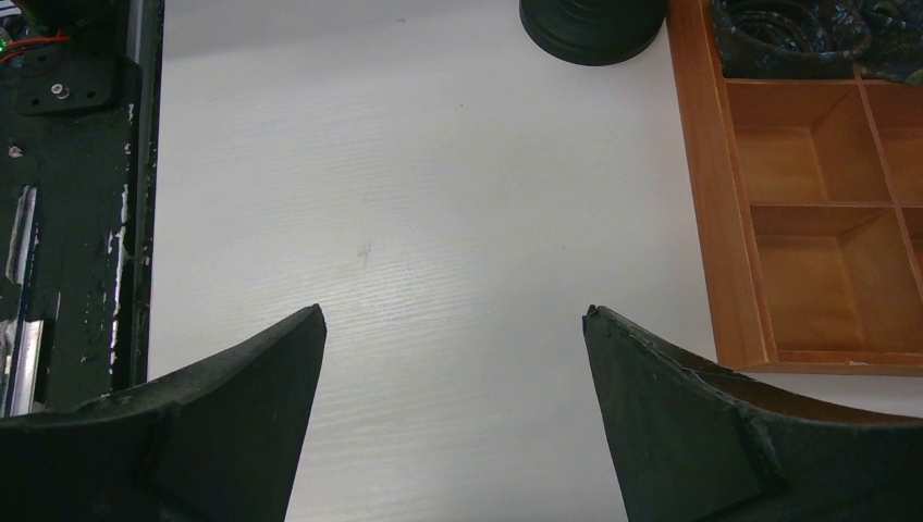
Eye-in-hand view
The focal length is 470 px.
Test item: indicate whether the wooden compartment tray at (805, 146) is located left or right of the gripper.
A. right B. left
A. right
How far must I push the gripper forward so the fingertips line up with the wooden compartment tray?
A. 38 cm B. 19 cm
B. 19 cm
